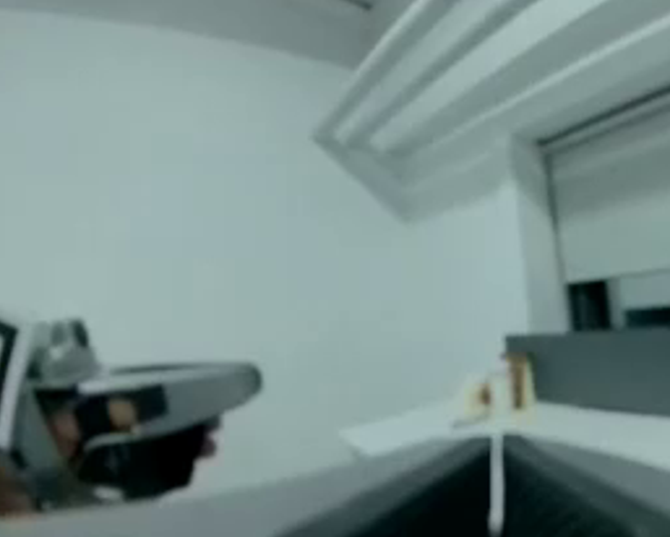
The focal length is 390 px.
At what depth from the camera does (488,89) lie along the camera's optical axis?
1390 millimetres

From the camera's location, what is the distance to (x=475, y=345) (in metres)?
1.586

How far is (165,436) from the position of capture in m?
0.258

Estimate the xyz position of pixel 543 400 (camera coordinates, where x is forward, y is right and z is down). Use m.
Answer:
(1.147, 0.661, 0.457)

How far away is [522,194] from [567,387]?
745mm

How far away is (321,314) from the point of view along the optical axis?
186.5 centimetres

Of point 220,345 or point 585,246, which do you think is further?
point 220,345

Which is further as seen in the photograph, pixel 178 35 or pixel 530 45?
pixel 178 35

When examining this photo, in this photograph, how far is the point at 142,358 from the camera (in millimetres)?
1601

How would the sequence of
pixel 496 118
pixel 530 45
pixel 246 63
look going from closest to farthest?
pixel 530 45
pixel 496 118
pixel 246 63

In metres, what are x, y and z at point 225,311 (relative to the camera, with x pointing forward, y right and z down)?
(1.732, -0.458, 0.176)

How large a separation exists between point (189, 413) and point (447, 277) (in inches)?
65.51

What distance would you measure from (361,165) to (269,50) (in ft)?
2.524

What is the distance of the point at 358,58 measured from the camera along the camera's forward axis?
7.115ft

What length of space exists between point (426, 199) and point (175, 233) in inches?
45.47

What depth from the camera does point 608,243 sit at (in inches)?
45.63

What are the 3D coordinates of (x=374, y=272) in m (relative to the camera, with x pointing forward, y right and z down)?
(1.982, 0.189, 0.020)

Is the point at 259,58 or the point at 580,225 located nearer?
the point at 580,225

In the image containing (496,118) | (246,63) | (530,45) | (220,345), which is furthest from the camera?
(246,63)

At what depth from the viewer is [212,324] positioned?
170.6 centimetres

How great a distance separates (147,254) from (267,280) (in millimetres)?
500

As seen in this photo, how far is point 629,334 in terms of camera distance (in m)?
0.834

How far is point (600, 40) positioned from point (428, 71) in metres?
0.633
